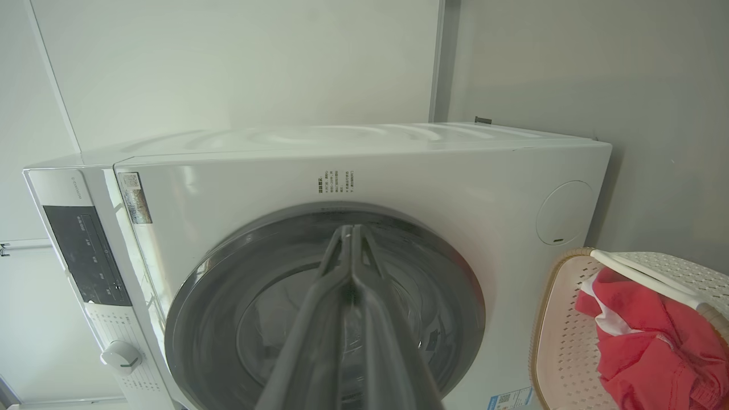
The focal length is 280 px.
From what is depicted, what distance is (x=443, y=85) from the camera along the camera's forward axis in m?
0.989

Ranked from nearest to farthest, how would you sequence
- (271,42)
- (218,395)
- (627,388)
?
(627,388)
(218,395)
(271,42)

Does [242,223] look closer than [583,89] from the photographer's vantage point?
Yes

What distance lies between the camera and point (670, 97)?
366 mm

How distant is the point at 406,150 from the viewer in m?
0.391

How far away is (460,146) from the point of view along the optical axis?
1.353ft

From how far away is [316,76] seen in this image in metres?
0.883

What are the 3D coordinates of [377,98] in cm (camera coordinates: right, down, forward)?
(4.4, -43.4, 94.5)

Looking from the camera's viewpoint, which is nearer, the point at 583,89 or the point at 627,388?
the point at 627,388

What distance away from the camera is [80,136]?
83.2cm

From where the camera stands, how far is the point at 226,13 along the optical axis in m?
0.773

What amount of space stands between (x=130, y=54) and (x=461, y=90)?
1.026m

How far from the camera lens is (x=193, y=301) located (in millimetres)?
388

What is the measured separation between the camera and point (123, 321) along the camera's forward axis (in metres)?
0.456

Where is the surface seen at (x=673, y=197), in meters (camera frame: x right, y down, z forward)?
(0.435, -0.041, 0.372)

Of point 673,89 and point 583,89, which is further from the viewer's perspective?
point 583,89

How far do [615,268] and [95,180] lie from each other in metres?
0.674

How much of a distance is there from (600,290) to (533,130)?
0.398m

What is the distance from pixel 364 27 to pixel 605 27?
2.064 ft

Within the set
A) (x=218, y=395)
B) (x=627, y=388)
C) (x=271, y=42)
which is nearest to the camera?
(x=627, y=388)

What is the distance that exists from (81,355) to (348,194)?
137.3cm

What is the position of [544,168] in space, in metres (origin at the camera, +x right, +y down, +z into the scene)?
(0.274, -0.089, 0.421)

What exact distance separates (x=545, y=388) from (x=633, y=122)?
1.497 ft
